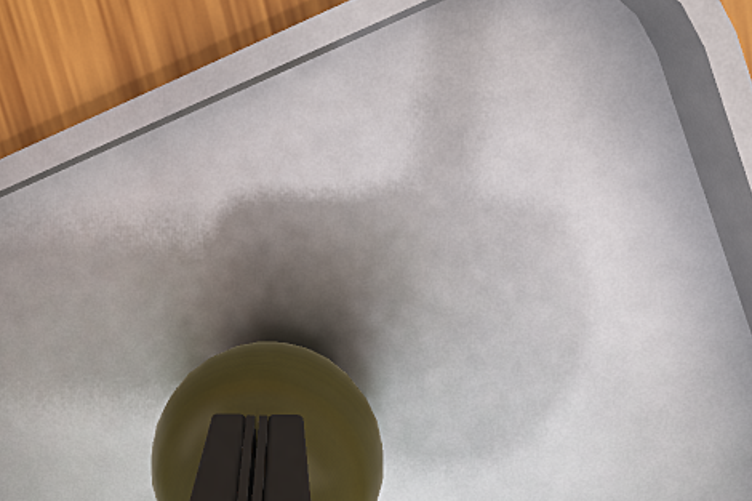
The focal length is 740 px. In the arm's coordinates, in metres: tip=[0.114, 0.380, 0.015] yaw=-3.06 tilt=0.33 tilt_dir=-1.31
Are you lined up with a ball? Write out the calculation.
Ball: at (276, 391)
Spot straight below the gripper: (263, 426)
Gap right in the image ≈ 0.001 m
Gap up in the image ≈ 0.005 m
Image right, in the arm's axes = (cos(yaw), sin(yaw)) = (cos(-3.06), sin(-3.06)) = (-0.997, -0.082)
Image up, in the arm's axes = (-sin(yaw), cos(yaw)) = (0.082, -0.997)
Move = gap right × image right + gap up × image up = 0.001 × (-0.997, -0.082) + 0.005 × (0.082, -0.997) = (-0.001, -0.005) m
Target = tip + move = (0.114, 0.380) + (-0.001, -0.005) = (0.113, 0.375) m
Length of the move = √((-0.001)² + (-0.005)²) = 0.005 m
Lined up (within 0.02 m)? 0.005 < 0.02, so yes
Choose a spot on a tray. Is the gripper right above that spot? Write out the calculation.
Tray: at (370, 221)
Spot straight below the gripper: (263, 426)
Gap right in the image ≈ 0.022 m
Gap up in the image ≈ 0.036 m
Image right, in the arm's axes = (cos(yaw), sin(yaw)) = (cos(-3.06), sin(-3.06)) = (-0.997, -0.082)
Image up, in the arm's axes = (-sin(yaw), cos(yaw)) = (0.082, -0.997)
Move = gap right × image right + gap up × image up = 0.022 × (-0.997, -0.082) + 0.036 × (0.082, -0.997) = (-0.019, -0.038) m
Target = tip + move = (0.114, 0.380) + (-0.019, -0.038) = (0.095, 0.342) m
Length of the move = √((-0.019)² + (-0.038)²) = 0.042 m
Lined up (within 0.02 m)? 0.042 ≥ 0.02, so no
